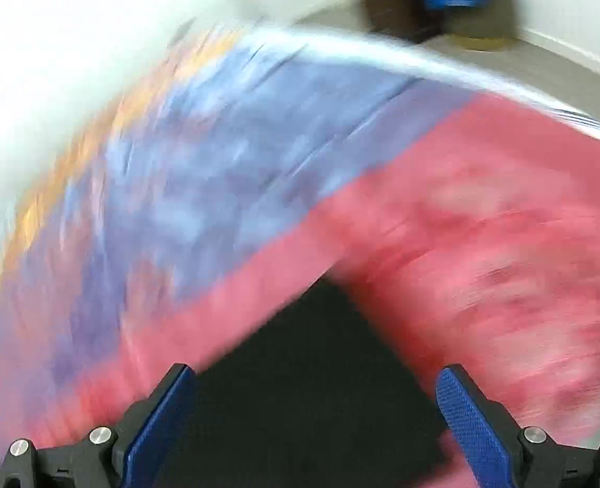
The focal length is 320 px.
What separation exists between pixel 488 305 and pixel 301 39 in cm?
52.7

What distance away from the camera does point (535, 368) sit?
11.7 cm

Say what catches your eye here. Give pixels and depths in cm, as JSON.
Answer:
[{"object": "pants", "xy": [299, 416], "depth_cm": 15.5}]

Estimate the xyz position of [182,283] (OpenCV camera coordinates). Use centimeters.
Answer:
(-10.1, 3.3, 26.5)

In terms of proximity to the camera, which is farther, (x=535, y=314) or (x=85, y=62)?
(x=85, y=62)

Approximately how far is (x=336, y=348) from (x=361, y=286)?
0.041 m

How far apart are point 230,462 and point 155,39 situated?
2265 millimetres

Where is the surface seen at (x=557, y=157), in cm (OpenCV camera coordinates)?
(18.0, -6.8, 17.0)

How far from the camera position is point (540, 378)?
113mm

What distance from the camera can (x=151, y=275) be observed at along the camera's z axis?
29.3cm

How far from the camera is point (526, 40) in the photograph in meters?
1.040

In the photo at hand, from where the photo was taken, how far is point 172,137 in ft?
1.492

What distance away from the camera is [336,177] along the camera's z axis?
253 mm

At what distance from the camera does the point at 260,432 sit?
159 mm

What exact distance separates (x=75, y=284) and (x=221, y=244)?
10.78 inches

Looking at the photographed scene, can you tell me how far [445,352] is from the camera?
14.7 cm

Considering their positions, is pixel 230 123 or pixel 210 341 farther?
pixel 230 123

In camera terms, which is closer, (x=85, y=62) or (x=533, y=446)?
(x=533, y=446)
